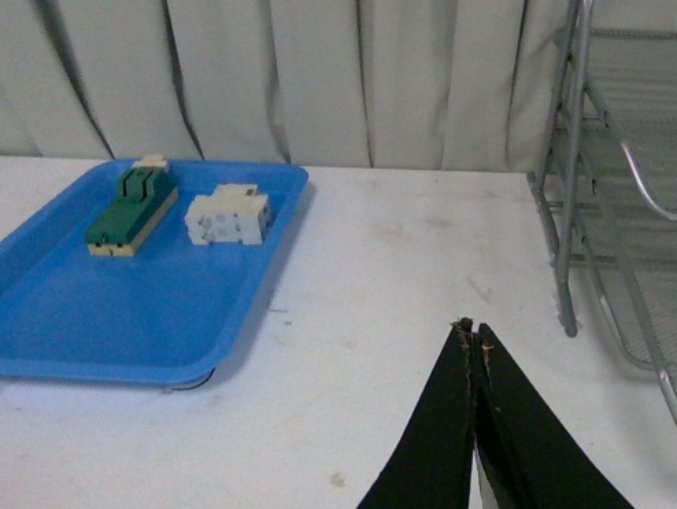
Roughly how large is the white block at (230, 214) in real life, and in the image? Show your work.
Physical span ~ 8.3 cm
Endpoints: (187, 214), (270, 214)
Span in the image = 270 - 187 = 83 px
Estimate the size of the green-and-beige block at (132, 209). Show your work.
Physical span ~ 12.3 cm
Endpoints: (99, 254), (166, 166)
Span in the image = sqrt((166 - 99)**2 + (254 - 166)**2) = 111 px
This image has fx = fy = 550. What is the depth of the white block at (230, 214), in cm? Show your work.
Depth = focal length * physical span / span in the image = 550 * 8.3 / 83 = 55.0 cm
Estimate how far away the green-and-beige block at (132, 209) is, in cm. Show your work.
Depth = focal length * physical span / span in the image = 550 * 12.3 / 111 = 60.9 cm
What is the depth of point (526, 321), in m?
0.478
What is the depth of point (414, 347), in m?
0.453
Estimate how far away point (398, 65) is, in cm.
61.8
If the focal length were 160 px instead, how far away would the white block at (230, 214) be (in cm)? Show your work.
Depth = focal length * physical span / span in the image = 160 * 8.3 / 83 = 16.0 cm
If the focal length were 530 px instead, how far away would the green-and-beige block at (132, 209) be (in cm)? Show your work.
Depth = focal length * physical span / span in the image = 530 * 12.3 / 111 = 58.7 cm
